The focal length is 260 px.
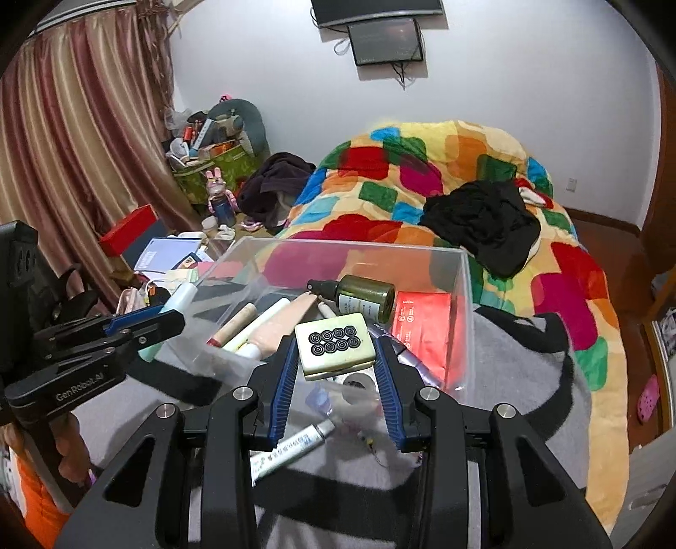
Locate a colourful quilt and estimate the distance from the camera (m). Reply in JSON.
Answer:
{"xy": [443, 181], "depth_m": 0.707}

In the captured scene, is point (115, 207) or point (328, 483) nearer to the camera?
point (328, 483)

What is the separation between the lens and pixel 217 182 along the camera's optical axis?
1.073m

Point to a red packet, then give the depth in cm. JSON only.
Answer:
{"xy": [427, 325], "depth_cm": 22.6}

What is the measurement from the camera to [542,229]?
47.2 cm

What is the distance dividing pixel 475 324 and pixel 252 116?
73.64 inches

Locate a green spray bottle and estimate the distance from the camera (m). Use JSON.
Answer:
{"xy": [365, 298], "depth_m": 0.247}

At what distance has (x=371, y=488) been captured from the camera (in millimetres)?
140

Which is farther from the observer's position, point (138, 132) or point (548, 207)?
point (138, 132)

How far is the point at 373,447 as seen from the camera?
16.7 centimetres

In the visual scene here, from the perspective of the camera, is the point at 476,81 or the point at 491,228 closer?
the point at 491,228

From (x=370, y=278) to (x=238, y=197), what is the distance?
86.9cm

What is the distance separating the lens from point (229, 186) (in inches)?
60.08

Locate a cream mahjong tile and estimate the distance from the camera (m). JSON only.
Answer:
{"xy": [334, 344], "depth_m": 0.112}

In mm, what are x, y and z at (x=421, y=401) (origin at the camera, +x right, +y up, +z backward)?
(28, -38, -72)

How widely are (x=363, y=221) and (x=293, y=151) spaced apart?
1.451 m

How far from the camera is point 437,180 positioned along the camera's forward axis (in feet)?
2.306

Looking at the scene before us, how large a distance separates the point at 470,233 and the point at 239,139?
1.679 metres

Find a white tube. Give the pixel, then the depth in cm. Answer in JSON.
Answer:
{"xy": [291, 447], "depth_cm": 16.3}

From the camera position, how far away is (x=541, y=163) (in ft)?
3.818

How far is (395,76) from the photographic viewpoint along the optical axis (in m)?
1.162

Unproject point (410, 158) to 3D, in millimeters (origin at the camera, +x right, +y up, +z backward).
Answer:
(240, 373, -711)
